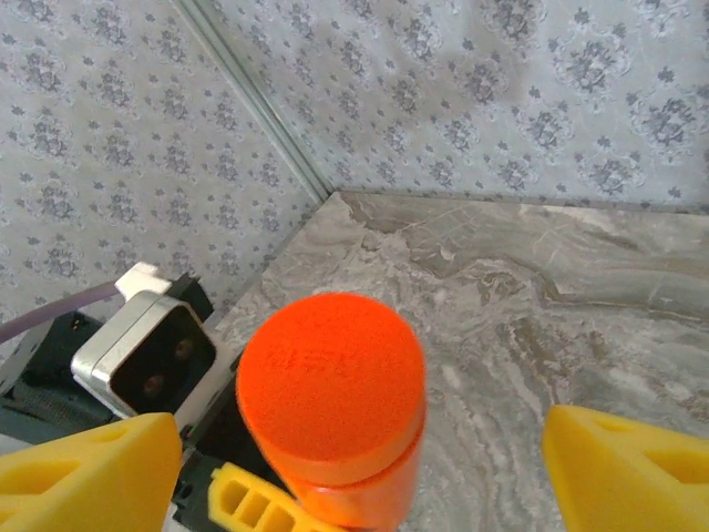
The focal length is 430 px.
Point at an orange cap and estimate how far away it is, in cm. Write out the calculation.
Location: (330, 388)
Edges: (330, 294), (330, 484)
Span in pixels = 484 - 294 = 190 px
Real span ≈ 5.1 cm
Distance = focal length × real span / span in pixels = 430 × 5.1 / 190 = 11.5 cm
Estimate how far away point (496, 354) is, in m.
0.432
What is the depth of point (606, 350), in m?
0.379
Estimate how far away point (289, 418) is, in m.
0.104
